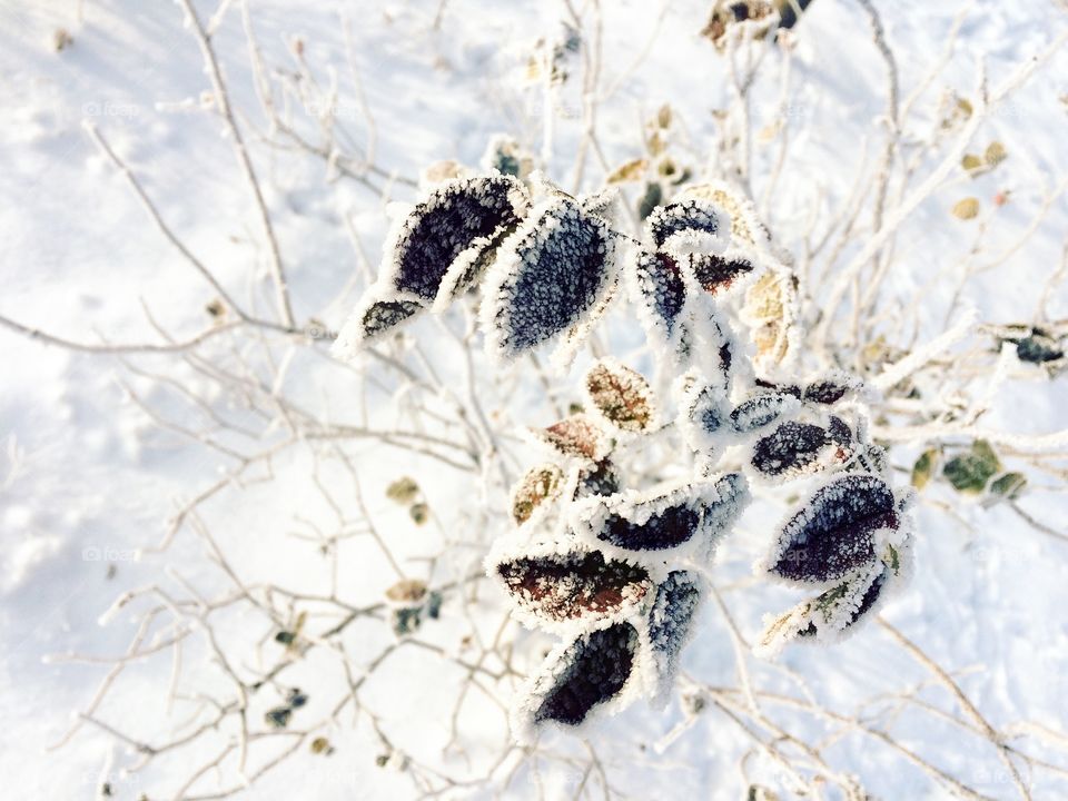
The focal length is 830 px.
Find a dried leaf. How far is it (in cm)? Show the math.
Location: (573, 586)
Endpoints: (502, 581), (652, 590)
Size in pixels = sqrt((652 - 502)^2 + (590 - 581)^2) = 150 px
True size ≈ 2.5 cm
Depth = focal length * true size / size in pixels = 830 * 2.5 / 150 = 13.8 cm
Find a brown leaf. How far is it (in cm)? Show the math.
Location: (621, 395)
Endpoints: (593, 367), (648, 425)
Size in pixels = sqrt((648 - 593)^2 + (425 - 367)^2) = 80 px
True size ≈ 1.7 cm
Depth = focal length * true size / size in pixels = 830 * 1.7 / 80 = 17.6 cm
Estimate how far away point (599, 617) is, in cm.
13.6
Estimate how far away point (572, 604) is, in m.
0.138
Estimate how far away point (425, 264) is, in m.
0.130
